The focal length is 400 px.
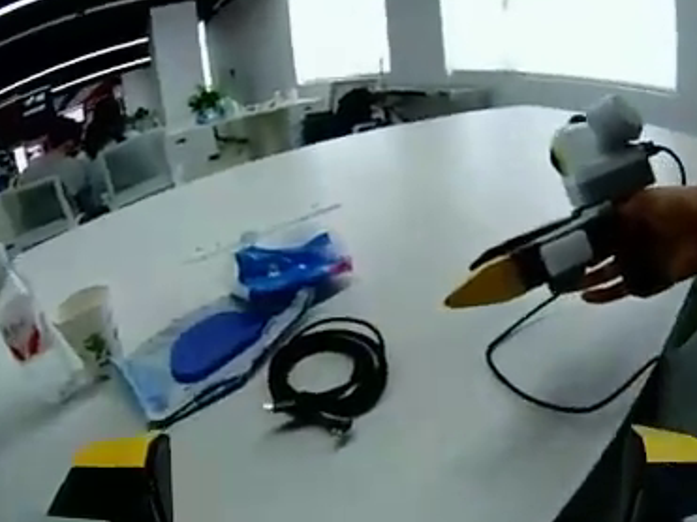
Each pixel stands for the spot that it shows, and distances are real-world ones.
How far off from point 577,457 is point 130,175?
2484mm

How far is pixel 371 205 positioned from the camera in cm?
70.4

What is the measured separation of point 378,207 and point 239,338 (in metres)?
0.387

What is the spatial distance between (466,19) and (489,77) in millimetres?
513

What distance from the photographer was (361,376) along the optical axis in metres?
0.320

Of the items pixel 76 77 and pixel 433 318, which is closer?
pixel 433 318

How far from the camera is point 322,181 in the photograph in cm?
88.3

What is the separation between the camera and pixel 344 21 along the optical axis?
351.9cm

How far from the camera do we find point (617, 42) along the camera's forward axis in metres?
1.687

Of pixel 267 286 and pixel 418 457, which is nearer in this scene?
pixel 418 457

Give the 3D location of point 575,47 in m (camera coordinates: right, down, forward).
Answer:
(1.387, -1.359, 1.933)

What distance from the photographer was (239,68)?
18.229ft

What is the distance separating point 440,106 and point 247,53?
3999 millimetres

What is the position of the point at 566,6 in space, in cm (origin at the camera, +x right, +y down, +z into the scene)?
(132.1, -162.6, 184.5)

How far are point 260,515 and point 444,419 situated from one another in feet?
0.500

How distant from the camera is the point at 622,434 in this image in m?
0.228

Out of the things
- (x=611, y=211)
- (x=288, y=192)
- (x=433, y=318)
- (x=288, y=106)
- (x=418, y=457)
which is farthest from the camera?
(x=288, y=106)

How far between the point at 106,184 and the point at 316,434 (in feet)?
7.551

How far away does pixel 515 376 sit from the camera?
30.2 centimetres

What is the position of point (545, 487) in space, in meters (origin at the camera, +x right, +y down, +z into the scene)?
(0.126, 0.148, 0.206)

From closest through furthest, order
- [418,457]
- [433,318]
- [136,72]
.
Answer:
[418,457] → [433,318] → [136,72]

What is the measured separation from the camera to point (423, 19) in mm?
2729

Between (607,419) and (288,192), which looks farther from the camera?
(288,192)
